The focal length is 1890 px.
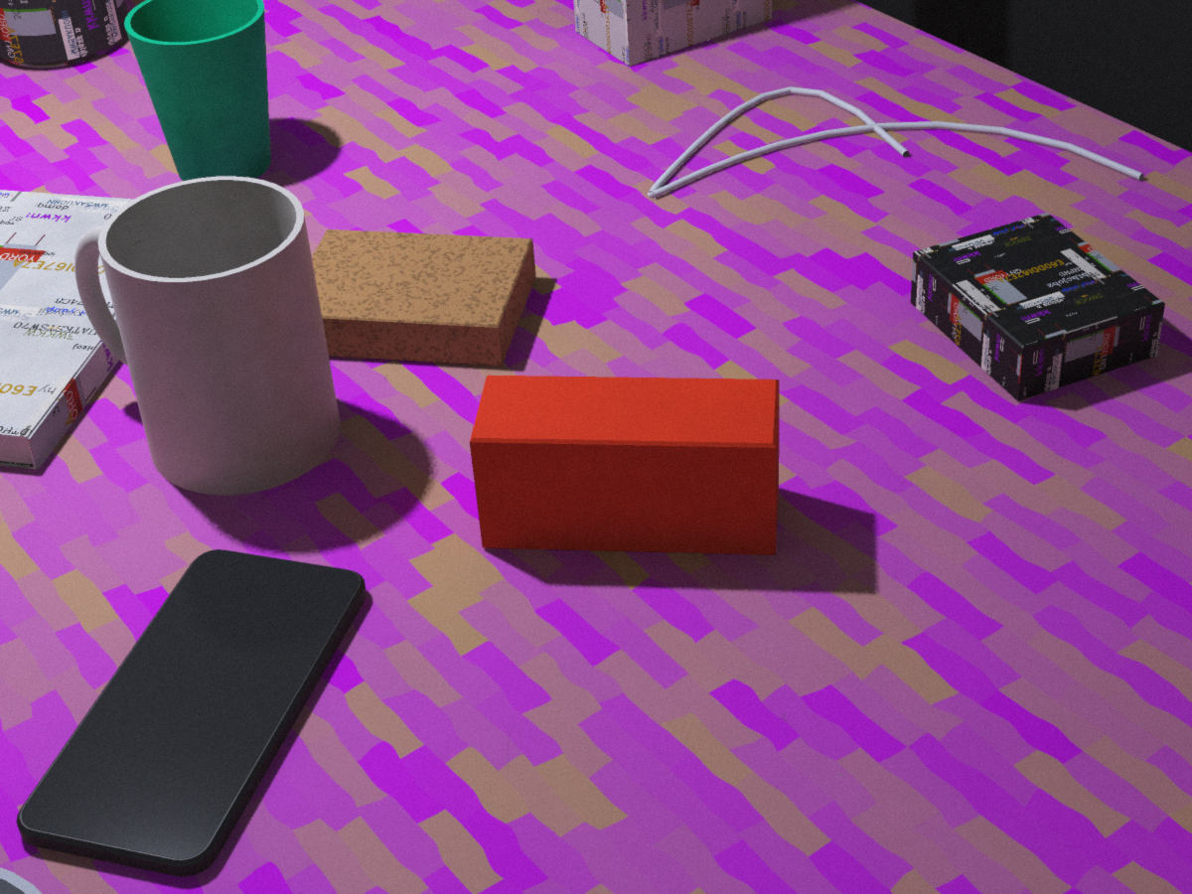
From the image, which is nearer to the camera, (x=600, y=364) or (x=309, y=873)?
(x=309, y=873)

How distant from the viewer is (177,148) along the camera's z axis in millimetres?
990

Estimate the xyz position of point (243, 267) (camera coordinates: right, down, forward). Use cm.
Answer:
(-13.7, -7.0, 73.4)

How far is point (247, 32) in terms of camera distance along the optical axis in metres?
0.954

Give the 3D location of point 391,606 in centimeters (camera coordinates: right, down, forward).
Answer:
(-7.9, 6.2, 73.0)

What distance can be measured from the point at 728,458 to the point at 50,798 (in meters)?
0.272

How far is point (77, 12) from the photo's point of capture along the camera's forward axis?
1112mm

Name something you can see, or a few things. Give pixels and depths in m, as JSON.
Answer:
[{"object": "phone", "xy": [194, 714], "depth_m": 0.678}, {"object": "box", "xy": [422, 295], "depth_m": 0.865}]

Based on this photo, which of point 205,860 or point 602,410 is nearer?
point 205,860

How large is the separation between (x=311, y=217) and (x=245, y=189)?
181 mm

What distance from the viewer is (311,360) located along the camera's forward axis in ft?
2.562

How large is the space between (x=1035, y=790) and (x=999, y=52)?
0.707 metres

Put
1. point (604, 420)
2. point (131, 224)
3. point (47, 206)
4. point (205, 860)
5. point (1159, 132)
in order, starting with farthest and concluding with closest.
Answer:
point (1159, 132), point (47, 206), point (131, 224), point (604, 420), point (205, 860)

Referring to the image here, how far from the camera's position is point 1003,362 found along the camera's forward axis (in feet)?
2.666

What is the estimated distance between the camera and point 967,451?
30.98 inches

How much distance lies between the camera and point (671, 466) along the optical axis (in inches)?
28.28

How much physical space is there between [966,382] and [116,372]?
1.263 ft

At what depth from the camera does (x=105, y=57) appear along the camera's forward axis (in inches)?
44.85
